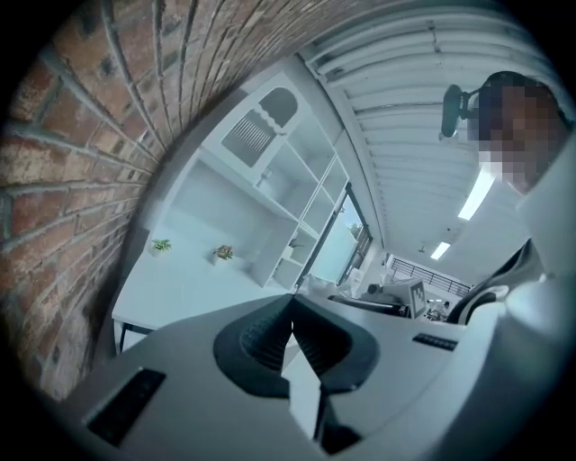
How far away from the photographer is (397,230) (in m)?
3.27

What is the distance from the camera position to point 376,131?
1418 mm

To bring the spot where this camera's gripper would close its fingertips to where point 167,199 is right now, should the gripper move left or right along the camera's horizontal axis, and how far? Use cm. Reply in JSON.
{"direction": "left", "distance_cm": 51.9}

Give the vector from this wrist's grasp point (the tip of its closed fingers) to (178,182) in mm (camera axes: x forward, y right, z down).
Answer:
(373, -494, -261)

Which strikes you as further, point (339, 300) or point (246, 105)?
point (246, 105)

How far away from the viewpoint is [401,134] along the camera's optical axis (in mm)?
1220

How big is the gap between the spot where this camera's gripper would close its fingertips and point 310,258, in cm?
208.6

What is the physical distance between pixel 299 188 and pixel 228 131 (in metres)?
0.66

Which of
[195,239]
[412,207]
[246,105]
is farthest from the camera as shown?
[412,207]

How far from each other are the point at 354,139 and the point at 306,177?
1.27m

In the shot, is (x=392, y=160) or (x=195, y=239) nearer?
(x=195, y=239)

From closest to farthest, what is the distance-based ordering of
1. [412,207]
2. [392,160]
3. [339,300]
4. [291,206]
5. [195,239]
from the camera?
1. [339,300]
2. [195,239]
3. [291,206]
4. [392,160]
5. [412,207]

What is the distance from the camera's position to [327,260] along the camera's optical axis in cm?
254.2

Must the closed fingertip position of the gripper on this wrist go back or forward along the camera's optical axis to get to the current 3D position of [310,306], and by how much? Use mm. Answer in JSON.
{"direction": "back", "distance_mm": 20}

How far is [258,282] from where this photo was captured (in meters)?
0.91

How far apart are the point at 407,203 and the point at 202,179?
327.8 cm

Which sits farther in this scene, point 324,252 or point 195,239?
point 324,252

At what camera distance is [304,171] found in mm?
888

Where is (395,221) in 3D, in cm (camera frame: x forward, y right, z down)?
(299.0, 273.4, -19.6)

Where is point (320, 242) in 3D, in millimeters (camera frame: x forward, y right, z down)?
(2177, 511, 214)

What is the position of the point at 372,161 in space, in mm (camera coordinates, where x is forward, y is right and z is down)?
(1915, 1368, -1128)

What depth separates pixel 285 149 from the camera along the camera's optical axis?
2.479 ft

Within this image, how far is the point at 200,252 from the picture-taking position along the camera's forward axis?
771 millimetres

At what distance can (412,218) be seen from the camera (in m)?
2.46

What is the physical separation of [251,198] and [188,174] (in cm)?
44.7

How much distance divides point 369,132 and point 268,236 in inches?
76.59

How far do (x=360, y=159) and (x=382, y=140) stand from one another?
16.72 inches
